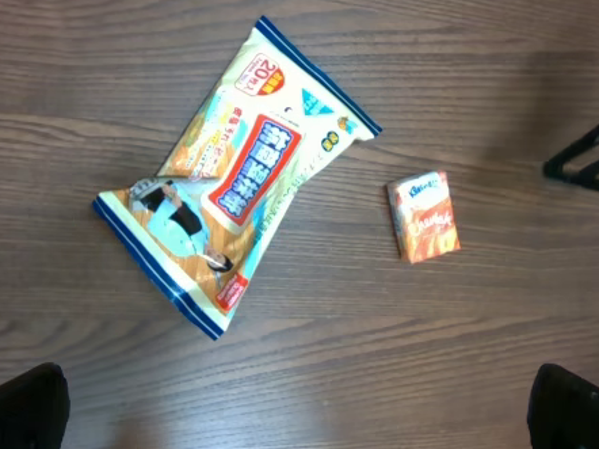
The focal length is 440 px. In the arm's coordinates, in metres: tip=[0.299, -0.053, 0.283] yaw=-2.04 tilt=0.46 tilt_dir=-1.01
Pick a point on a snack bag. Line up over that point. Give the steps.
Snack bag: pixel (194, 219)
Going straight down, the gripper lands at: (207, 257)
Gap right in the image ≈ -0.009 m
Gap up in the image ≈ 0.028 m
Image right, in the arm's axes = (cos(yaw), sin(yaw)) = (cos(-2.04), sin(-2.04)) = (-0.452, -0.892)
Image up, in the arm's axes = (-sin(yaw), cos(yaw)) = (0.892, -0.452)
Move = gap right · image right + gap up · image up = -0.009 · (-0.452, -0.892) + 0.028 · (0.892, -0.452) = (0.029, -0.005) m
New position = tip + move = (0.299, -0.053) + (0.029, -0.005) = (0.328, -0.058) m
Length of the move = √(0.029² + (-0.005)²) = 0.029 m
Lined up before moving (within 0.02 m)? 0.029 ≥ 0.02, so no
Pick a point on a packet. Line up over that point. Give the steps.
Packet: pixel (419, 197)
Going straight down, the gripper lands at: (207, 257)
Gap right in the image ≈ 0.197 m
Gap up in the image ≈ 0.048 m
Image right, in the arm's axes = (cos(yaw), sin(yaw)) = (cos(-2.04), sin(-2.04)) = (-0.452, -0.892)
Image up, in the arm's axes = (-sin(yaw), cos(yaw)) = (0.892, -0.452)
Move = gap right · image right + gap up · image up = 0.197 · (-0.452, -0.892) + 0.048 · (0.892, -0.452) = (-0.046, -0.197) m
New position = tip + move = (0.299, -0.053) + (-0.046, -0.197) = (0.253, -0.250) m
Length of the move = √((-0.046)² + (-0.197)²) = 0.202 m
Lined up before moving (within 0.02 m)? 0.202 ≥ 0.02, so no
